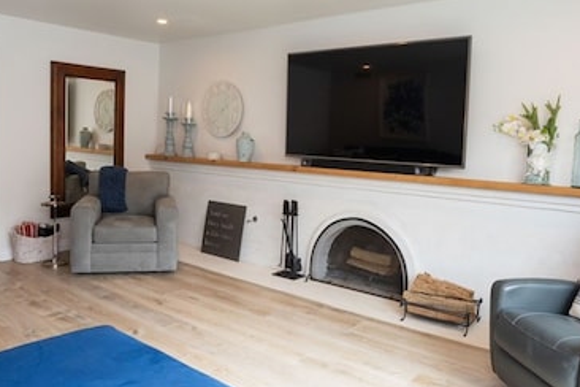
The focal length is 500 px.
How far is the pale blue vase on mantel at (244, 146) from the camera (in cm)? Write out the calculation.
Endpoints: (245, 131), (245, 162)
Real span ≈ 30.6 cm
Span in pixels = 162 - 131 = 31 px
Depth = focal length * real span / span in pixels = 500 * 30.6 / 31 = 493.5 cm
